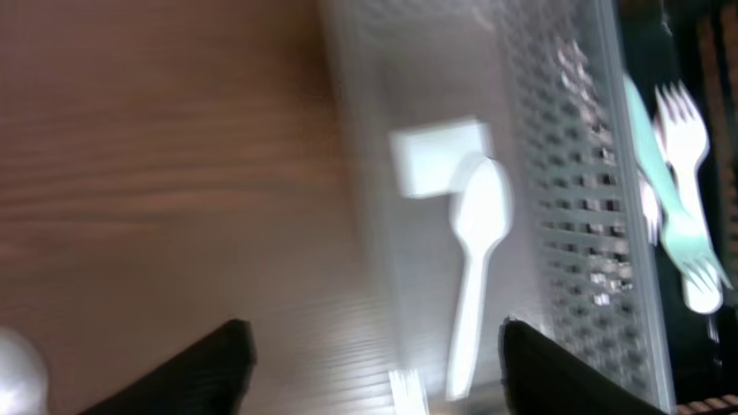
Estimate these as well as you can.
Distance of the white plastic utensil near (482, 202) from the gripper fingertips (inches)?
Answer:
7
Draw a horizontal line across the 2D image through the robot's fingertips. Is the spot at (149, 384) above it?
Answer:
no
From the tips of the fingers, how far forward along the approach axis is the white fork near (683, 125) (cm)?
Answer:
18
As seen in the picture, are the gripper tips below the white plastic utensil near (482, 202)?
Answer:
yes
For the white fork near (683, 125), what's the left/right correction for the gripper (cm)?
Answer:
right by 21
